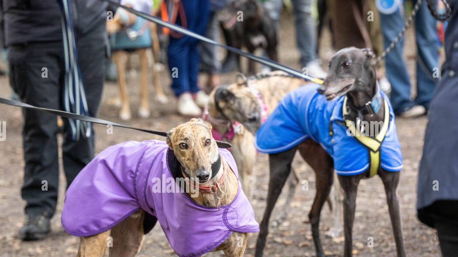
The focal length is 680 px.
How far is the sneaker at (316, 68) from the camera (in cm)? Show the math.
Edge pixels: (309, 61), (322, 79)
Physical size parallel to the image plane ≈ 32.8 cm
Size in pixels = √((322 − 309)² + (79 − 61)²) = 22 px
Depth = focal length × physical size ÷ size in pixels = 680 × 32.8 ÷ 22 = 1013.8 cm
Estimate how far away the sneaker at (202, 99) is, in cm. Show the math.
Edge pixels: (196, 93), (207, 104)
Physical size parallel to the image plane ≈ 24.2 cm
Size in pixels = √((207 − 196)² + (104 − 93)²) = 16 px
Depth = focal length × physical size ÷ size in pixels = 680 × 24.2 ÷ 16 = 1028.5 cm
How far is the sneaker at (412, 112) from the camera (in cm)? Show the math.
Edge pixels: (399, 115), (425, 108)
Physical size parallel to the image plane ≈ 34.9 cm
Size in pixels = √((425 − 399)² + (115 − 108)²) = 27 px
Depth = focal length × physical size ÷ size in pixels = 680 × 34.9 ÷ 27 = 879.0 cm
